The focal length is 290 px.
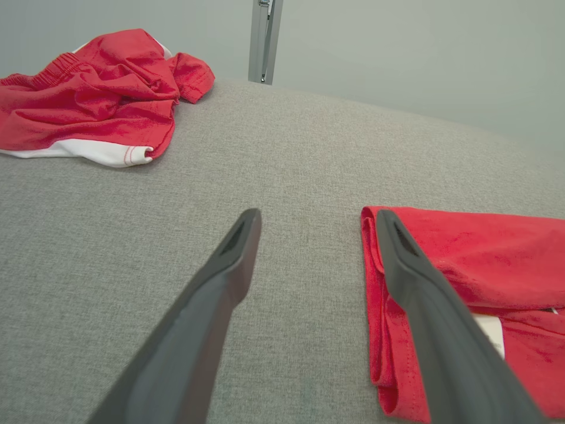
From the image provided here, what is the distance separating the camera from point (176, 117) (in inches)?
12.02

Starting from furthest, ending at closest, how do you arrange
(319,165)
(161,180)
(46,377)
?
(319,165)
(161,180)
(46,377)

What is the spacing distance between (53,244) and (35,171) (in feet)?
0.268

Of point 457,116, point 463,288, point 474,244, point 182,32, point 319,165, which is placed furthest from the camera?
point 457,116

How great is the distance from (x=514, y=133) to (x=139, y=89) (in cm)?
93.2

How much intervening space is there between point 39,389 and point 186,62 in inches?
12.44

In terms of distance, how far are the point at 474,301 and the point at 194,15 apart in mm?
755

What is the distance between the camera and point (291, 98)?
389 millimetres

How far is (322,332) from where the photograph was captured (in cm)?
17.5

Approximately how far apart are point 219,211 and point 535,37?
33.09 inches

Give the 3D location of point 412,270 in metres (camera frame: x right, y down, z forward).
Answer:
(0.035, 0.015, 0.073)

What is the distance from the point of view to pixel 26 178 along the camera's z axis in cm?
22.8

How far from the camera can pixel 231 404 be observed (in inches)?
6.10

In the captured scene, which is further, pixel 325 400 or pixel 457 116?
pixel 457 116

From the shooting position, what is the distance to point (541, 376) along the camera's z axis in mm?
164

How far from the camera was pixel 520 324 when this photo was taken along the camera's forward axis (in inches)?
7.06

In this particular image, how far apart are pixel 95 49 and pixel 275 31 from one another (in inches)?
17.71

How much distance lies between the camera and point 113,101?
0.266m

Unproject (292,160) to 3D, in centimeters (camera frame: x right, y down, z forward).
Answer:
(1.1, -4.9, 27.1)

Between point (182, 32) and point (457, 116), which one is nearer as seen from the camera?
point (182, 32)

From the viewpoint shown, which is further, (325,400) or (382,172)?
(382,172)

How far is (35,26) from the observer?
0.684 m

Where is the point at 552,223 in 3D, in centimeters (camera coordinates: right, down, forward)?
(24.2, 1.1, 22.8)
